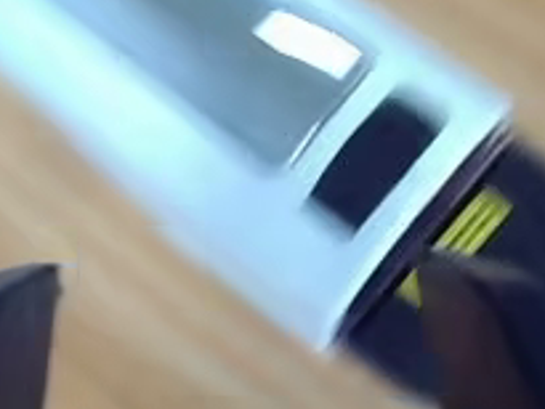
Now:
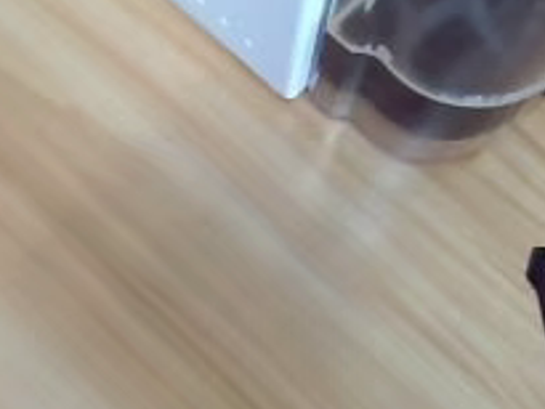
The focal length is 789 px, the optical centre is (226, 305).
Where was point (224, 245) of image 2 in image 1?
out of view
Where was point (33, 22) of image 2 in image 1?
[153, 325]
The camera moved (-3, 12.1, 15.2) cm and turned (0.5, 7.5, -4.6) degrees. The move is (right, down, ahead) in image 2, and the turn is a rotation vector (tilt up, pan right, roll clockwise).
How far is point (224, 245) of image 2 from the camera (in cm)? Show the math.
In image 1: out of view, so can't triangulate
Depth ≈ 29.6 cm
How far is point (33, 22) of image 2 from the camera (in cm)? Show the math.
In image 1: (153, 325)
Lens distortion: small
Without the rotation = (153, 325) rotated by (-0.5, -7.5, 4.6) degrees = (45, 322)
Shift in y = 322 − 22 = 300 px
Pixels from centre = 322 − 305 = 17 px
Depth = (focal length × move down − pixels from centre × move ahead) / shift = (789 × 12.1 − 17 × 15.2) / 300 = (9546.9 − 258.4) / 300 = 9288.5 / 300 = 31.0 cm
